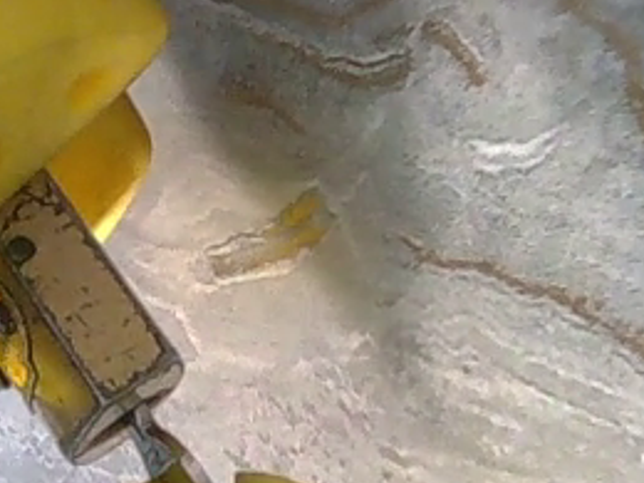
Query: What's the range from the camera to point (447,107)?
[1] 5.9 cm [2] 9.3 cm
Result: [2] 9.3 cm
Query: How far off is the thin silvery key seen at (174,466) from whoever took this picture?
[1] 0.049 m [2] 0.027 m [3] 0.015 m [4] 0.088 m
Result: [4] 0.088 m
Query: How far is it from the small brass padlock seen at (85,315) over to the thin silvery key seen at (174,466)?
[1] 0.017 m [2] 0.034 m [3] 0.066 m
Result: [1] 0.017 m
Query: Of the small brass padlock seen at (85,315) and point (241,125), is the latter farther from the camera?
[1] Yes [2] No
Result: [1] Yes
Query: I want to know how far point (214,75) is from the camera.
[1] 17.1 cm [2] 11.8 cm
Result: [2] 11.8 cm
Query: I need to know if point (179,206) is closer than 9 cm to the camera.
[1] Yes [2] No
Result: [2] No
